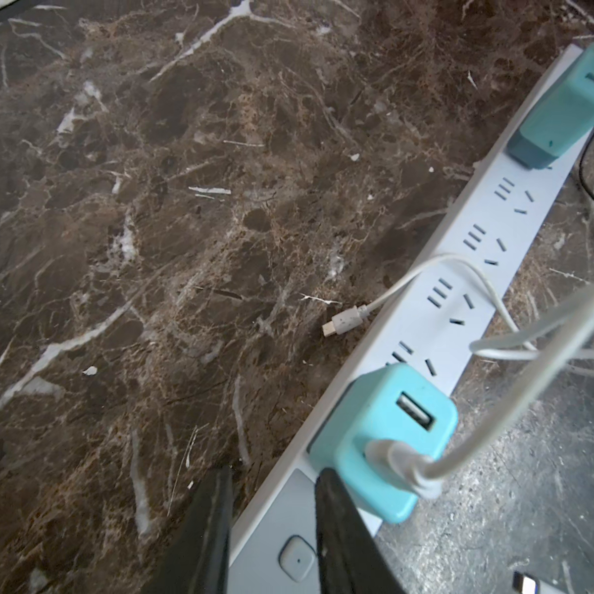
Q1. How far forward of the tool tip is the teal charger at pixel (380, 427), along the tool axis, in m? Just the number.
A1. 0.013

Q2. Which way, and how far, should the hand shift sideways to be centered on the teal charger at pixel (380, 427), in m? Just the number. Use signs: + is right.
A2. 0.034

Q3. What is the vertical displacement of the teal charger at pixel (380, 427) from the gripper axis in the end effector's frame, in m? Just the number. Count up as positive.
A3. 0.007

